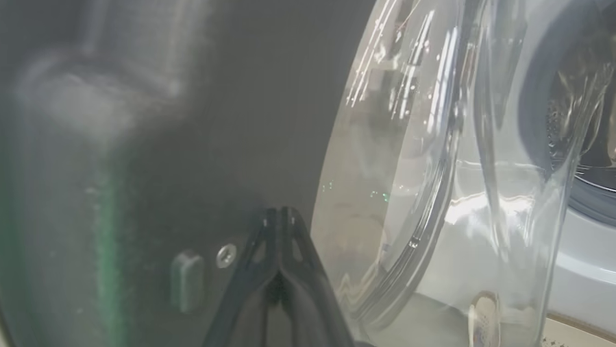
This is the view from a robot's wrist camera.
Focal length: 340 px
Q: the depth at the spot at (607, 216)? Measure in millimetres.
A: 430 mm
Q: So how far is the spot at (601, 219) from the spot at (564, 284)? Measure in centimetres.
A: 10.6 cm
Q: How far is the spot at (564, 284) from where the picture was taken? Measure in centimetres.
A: 48.1 cm
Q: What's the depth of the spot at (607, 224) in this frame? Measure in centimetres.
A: 43.4 cm
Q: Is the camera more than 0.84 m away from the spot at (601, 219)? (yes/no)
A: No
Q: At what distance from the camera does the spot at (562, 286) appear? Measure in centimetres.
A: 48.3 cm
